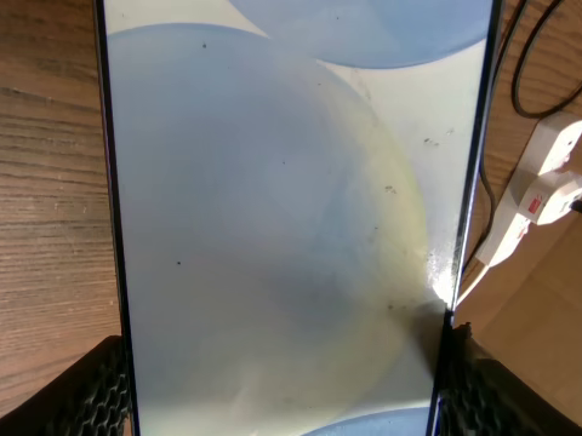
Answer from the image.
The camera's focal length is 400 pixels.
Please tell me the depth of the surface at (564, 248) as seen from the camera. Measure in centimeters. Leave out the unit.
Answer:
77.2
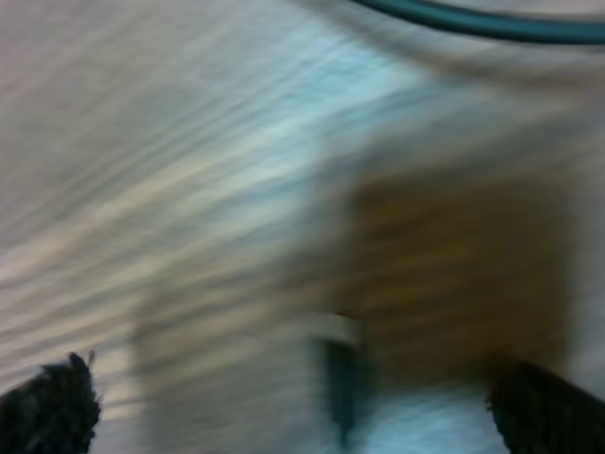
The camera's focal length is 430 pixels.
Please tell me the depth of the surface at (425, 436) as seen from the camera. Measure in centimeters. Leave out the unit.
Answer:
10.2
